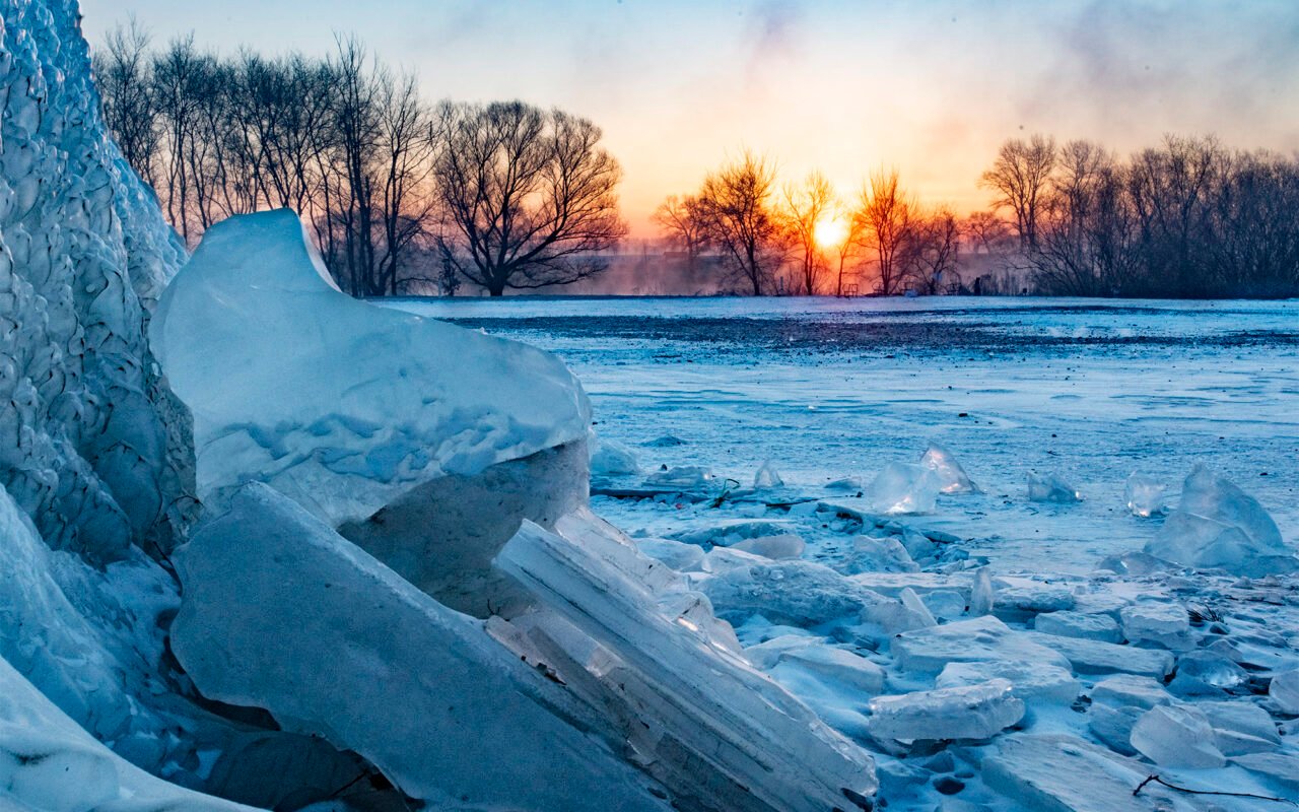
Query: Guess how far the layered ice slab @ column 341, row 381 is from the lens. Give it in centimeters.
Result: 187 cm
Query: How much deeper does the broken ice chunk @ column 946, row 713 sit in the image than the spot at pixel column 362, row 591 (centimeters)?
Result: 48 cm
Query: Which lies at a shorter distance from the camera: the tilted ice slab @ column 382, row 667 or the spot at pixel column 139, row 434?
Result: the tilted ice slab @ column 382, row 667
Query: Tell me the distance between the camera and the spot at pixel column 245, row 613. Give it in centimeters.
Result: 150 cm
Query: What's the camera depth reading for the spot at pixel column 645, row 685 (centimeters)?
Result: 165 cm
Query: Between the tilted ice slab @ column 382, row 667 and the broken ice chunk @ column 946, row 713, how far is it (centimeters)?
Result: 92 cm
